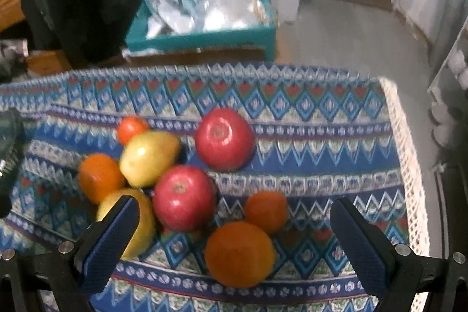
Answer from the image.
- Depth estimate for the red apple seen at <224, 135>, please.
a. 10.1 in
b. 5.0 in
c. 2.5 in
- a
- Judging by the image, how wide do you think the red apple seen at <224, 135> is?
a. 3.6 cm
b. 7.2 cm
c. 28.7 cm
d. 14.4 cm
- b
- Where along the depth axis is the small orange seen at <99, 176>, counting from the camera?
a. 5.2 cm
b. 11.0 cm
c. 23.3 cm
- c
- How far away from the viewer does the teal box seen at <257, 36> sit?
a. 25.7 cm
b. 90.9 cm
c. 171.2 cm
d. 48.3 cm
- d
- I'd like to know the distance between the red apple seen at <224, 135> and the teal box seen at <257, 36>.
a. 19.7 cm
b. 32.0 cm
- b
